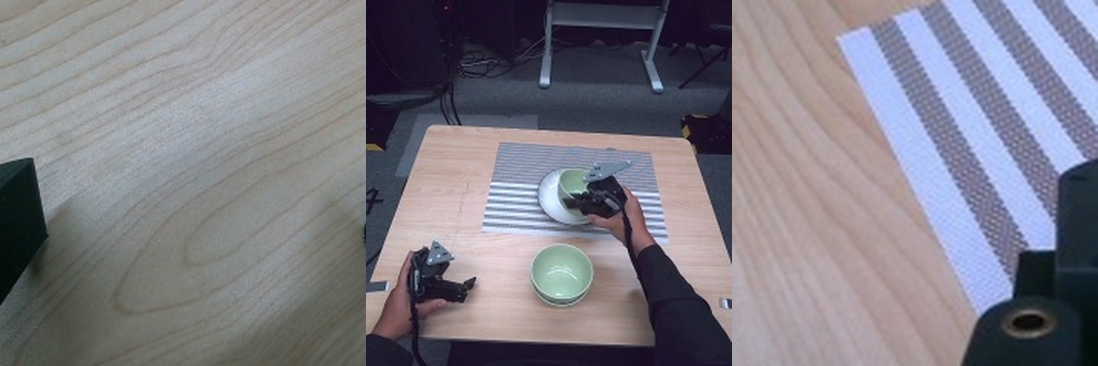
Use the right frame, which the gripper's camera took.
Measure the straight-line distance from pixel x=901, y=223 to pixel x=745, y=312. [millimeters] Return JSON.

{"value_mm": 57}

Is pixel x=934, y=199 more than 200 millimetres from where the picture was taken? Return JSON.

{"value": true}

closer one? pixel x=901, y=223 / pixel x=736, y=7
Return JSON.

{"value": "pixel x=901, y=223"}

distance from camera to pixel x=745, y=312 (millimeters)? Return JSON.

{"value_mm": 239}

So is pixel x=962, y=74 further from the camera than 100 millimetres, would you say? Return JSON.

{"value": true}

